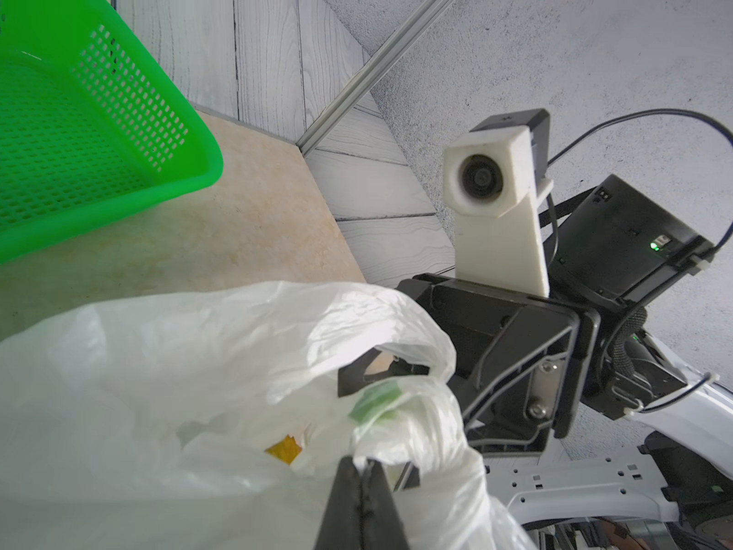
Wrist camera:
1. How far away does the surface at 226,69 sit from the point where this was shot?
21.9 in
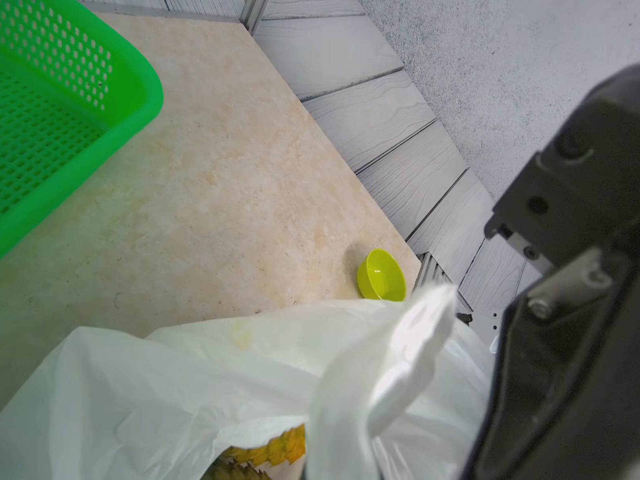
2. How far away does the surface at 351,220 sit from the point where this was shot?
22.9 in
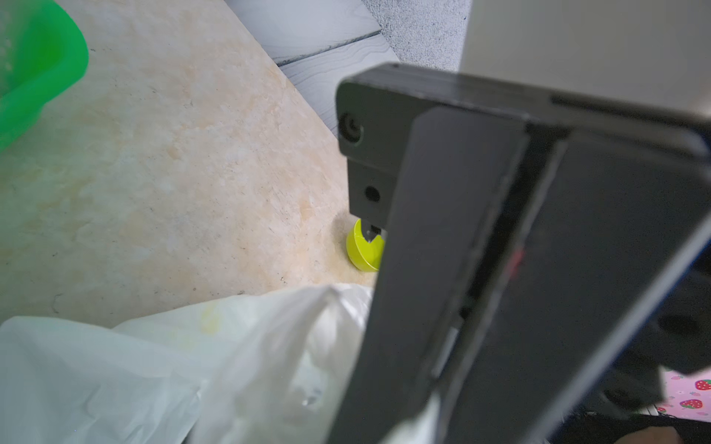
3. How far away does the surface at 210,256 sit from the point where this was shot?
12.2 in
